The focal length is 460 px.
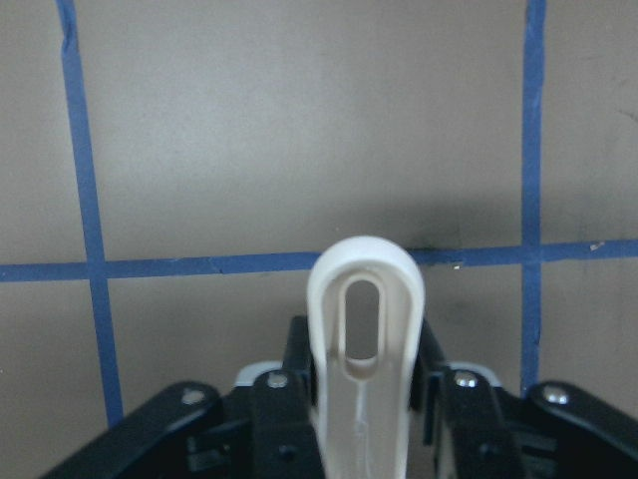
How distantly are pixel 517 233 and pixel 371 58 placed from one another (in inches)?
4.78

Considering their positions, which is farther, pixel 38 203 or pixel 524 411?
pixel 38 203

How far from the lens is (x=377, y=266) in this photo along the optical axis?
133 millimetres

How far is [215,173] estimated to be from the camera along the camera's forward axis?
0.809 feet

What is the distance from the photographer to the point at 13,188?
0.811 ft

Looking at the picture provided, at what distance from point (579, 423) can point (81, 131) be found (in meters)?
0.253

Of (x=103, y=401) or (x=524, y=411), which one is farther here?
(x=103, y=401)

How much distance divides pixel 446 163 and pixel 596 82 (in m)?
0.088

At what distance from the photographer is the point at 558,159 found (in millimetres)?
245

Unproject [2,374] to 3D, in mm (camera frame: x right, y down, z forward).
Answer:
(-182, 77, 260)

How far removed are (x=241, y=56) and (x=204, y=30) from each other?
2.3cm

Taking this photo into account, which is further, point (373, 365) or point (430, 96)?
point (430, 96)

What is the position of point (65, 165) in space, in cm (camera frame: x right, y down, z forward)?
(-13.8, -3.9, 24.6)

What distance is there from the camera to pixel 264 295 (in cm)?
25.4

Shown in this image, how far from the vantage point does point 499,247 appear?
9.86 inches

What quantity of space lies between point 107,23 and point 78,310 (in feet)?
0.506

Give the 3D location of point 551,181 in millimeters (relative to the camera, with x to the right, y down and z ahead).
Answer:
(122, -30, 246)

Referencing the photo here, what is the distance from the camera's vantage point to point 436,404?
11.5cm

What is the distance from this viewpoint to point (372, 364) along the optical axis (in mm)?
158

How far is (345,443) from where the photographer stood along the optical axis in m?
0.159

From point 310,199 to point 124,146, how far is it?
0.338ft

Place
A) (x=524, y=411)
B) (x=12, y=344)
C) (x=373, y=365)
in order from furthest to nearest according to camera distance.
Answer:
1. (x=12, y=344)
2. (x=373, y=365)
3. (x=524, y=411)

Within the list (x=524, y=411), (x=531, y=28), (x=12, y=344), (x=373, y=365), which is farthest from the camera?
(x=12, y=344)
